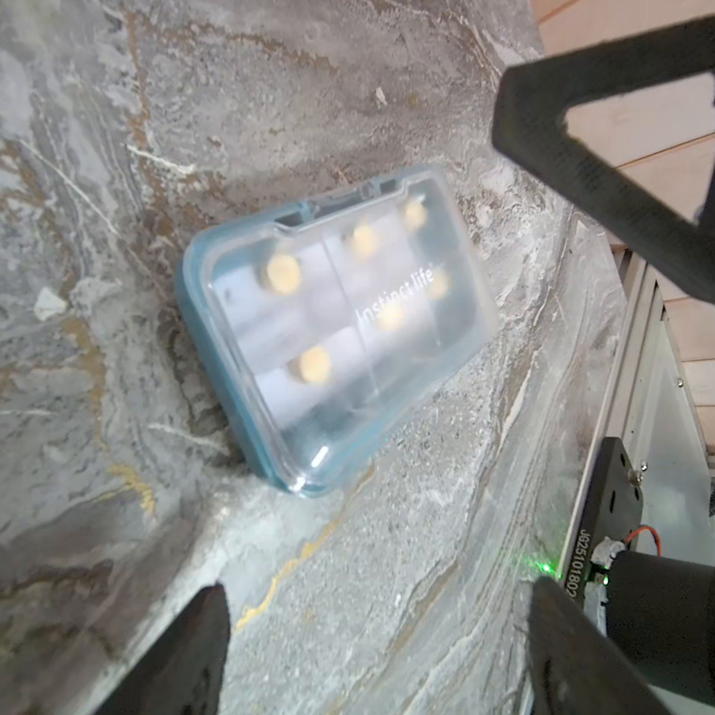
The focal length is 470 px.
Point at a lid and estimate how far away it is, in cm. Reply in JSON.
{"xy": [336, 298], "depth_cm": 14.9}
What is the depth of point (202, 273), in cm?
11.4
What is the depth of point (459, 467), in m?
0.203
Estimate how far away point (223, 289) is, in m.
0.118
